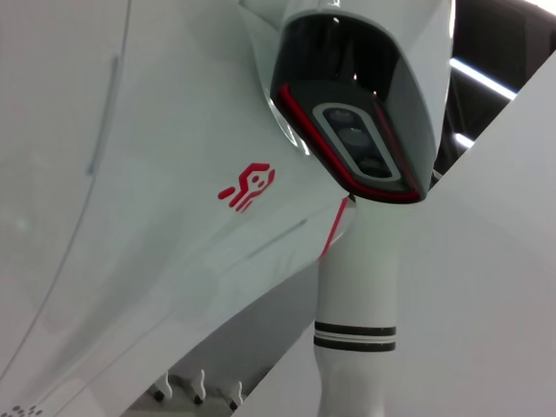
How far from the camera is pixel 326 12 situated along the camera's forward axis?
0.21m

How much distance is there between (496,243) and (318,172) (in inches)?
21.68

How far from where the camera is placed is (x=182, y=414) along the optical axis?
110.57 inches

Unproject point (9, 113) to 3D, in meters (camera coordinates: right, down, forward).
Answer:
(-0.090, -0.032, 0.196)

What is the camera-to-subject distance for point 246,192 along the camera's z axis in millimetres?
292

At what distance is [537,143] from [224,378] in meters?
2.36

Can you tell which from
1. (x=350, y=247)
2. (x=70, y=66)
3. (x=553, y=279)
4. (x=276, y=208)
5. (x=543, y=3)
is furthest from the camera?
(x=543, y=3)

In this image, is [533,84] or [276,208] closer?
[276,208]

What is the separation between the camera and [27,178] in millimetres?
214

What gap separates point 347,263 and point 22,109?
1.112 ft

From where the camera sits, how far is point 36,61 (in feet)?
0.62

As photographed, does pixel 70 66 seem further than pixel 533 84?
No

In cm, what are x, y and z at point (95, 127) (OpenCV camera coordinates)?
(-6.8, -3.0, 21.7)

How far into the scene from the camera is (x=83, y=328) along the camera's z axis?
0.935 feet

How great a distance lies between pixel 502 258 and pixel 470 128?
4.01 m

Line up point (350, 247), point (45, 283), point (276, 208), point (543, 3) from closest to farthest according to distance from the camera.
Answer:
point (45, 283) < point (276, 208) < point (350, 247) < point (543, 3)

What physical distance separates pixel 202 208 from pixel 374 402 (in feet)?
0.93

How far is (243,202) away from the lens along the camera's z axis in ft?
0.97

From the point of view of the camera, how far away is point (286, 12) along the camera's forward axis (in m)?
0.23

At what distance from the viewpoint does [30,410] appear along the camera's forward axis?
0.30m

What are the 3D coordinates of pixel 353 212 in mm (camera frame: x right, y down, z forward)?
(61, 3, 464)

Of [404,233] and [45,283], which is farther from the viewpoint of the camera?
[404,233]

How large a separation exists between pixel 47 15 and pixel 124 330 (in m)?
0.18
